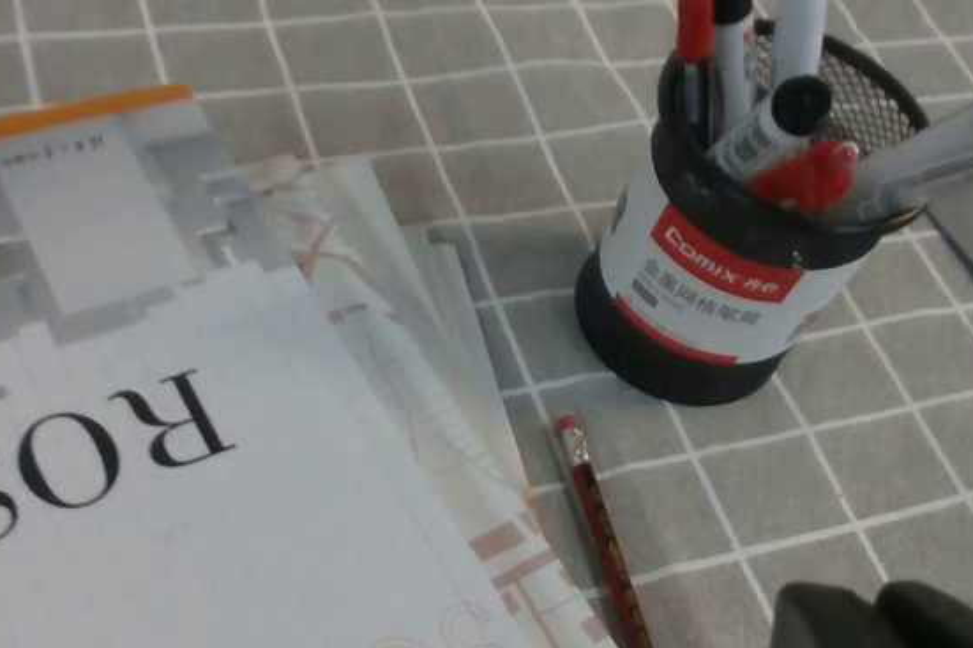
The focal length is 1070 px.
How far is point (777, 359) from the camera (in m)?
0.38
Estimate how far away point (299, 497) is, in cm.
27.6
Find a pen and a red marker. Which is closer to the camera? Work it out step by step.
Pen: at (573, 445), depth ≈ 35.8 cm
Red marker: at (811, 184), depth ≈ 28.5 cm
Compare the depths: 28.5 < 35.8
Answer: red marker
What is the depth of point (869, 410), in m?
0.40
